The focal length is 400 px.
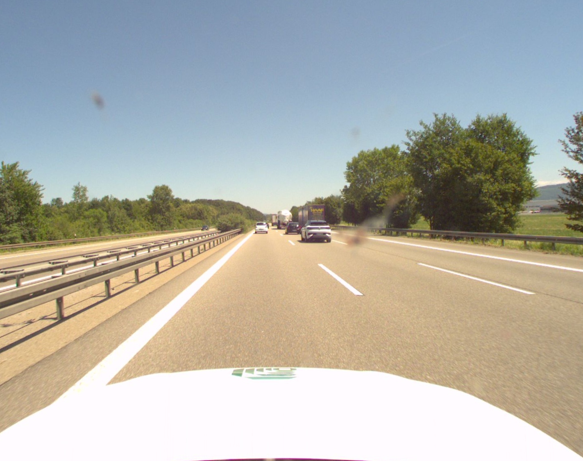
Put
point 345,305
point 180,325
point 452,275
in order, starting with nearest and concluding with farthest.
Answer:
1. point 180,325
2. point 345,305
3. point 452,275

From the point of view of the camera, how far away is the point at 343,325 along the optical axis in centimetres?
593

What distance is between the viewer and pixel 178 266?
1417cm

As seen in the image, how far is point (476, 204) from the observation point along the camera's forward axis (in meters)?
34.0

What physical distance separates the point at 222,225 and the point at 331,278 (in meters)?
40.0

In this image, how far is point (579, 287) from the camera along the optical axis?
30.7ft

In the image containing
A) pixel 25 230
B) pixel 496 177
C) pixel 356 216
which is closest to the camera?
pixel 496 177

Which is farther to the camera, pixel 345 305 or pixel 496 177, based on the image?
pixel 496 177

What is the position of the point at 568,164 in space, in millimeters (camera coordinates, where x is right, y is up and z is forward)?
(16760, 3986, 25764)

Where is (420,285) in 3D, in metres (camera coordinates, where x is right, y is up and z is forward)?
(2.94, -1.24, 9.58)

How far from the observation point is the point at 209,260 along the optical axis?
15.6 metres

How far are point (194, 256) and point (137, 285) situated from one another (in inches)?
320

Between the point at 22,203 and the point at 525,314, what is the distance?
46.5 meters

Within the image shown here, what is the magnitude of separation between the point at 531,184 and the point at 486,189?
3709 millimetres

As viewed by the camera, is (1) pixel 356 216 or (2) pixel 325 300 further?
(1) pixel 356 216

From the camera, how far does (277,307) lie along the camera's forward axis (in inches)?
278

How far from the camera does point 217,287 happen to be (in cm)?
930

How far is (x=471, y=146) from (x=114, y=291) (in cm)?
3257

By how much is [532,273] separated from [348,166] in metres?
61.4

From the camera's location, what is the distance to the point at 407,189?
165ft

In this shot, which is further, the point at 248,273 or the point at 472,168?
the point at 472,168

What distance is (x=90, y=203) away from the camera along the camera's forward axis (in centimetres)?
5839

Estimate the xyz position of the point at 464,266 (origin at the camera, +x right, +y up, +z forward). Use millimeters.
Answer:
(5551, -1126, 13517)
